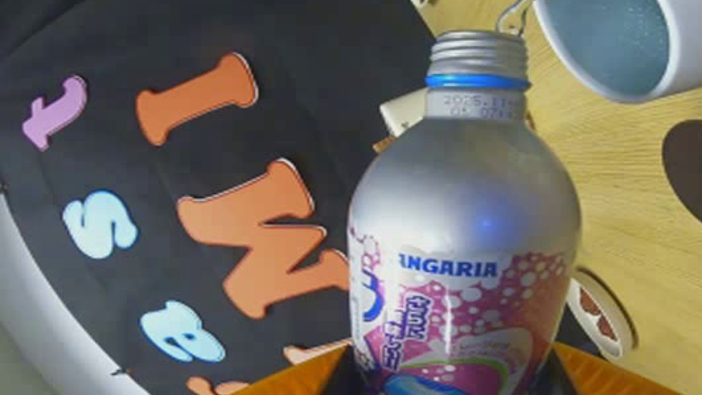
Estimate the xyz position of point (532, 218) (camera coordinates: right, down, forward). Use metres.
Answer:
(0.040, 0.005, 0.091)

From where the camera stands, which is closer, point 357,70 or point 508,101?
point 508,101

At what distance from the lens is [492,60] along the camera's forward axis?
9.9 cm

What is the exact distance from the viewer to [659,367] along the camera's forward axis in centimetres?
33.0

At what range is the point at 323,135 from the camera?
2.667 feet

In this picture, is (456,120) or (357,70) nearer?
(456,120)

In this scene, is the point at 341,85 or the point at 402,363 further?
the point at 341,85

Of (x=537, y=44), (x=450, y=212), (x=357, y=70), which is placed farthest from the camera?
(x=357, y=70)

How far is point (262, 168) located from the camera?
831 millimetres

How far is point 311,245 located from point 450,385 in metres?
0.76

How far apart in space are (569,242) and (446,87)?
0.180ft

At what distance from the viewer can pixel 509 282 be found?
0.305 feet

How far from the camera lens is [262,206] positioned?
33.18 inches

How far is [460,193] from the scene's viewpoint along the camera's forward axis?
0.09 metres

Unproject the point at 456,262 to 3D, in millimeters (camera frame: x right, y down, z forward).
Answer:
(23, 16, 92)

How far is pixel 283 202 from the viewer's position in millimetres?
840

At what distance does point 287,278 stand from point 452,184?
0.82m

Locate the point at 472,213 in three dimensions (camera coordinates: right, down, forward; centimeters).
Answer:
(2.6, 0.4, 9.1)

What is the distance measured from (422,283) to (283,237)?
0.78m

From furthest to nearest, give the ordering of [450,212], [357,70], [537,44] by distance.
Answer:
1. [357,70]
2. [537,44]
3. [450,212]

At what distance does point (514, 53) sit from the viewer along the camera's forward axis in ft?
0.33

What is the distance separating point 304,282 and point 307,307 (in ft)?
0.22

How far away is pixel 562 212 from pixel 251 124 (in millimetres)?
774
